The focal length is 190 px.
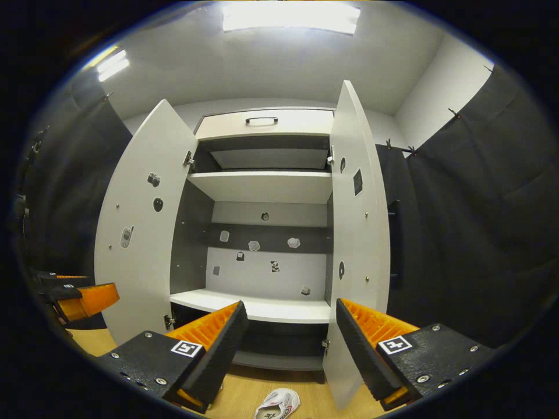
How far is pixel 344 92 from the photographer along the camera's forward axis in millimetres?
329

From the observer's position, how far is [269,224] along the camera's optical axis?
79.9 cm

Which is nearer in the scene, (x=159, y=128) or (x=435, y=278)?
(x=159, y=128)

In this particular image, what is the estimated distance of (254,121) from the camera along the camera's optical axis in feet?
1.888

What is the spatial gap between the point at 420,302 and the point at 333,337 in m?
0.741

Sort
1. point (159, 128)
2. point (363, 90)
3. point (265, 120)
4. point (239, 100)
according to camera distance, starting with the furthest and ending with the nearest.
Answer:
1. point (239, 100)
2. point (363, 90)
3. point (265, 120)
4. point (159, 128)

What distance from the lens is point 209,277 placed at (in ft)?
2.408

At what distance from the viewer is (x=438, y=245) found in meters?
0.676

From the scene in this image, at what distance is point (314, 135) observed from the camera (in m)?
0.542

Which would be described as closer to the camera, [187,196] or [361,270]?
[361,270]

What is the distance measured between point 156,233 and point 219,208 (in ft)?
1.379

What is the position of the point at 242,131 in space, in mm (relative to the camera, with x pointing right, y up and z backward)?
(-125, 295, -562)

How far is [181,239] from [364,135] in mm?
597

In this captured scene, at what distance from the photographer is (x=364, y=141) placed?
0.805ft

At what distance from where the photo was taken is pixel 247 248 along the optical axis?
2.530ft

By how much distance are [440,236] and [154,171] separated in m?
1.203

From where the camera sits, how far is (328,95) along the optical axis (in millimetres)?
1635

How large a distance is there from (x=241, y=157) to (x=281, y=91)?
154.2cm

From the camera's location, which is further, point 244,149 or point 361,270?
point 244,149

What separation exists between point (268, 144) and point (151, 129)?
39.1 centimetres

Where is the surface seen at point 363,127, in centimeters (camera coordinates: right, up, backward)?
(13.4, 15.4, -25.4)

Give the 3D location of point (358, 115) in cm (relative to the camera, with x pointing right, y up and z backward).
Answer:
(13.5, 18.9, -26.7)

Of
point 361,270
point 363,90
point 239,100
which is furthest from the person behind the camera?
point 239,100
